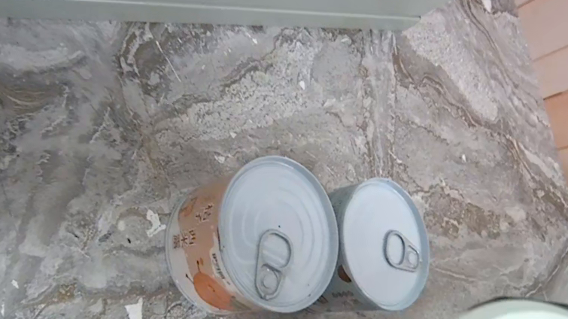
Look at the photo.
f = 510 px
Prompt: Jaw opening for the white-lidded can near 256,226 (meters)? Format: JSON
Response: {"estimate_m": 0.092}

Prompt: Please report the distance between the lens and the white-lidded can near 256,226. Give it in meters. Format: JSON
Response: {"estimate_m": 0.252}

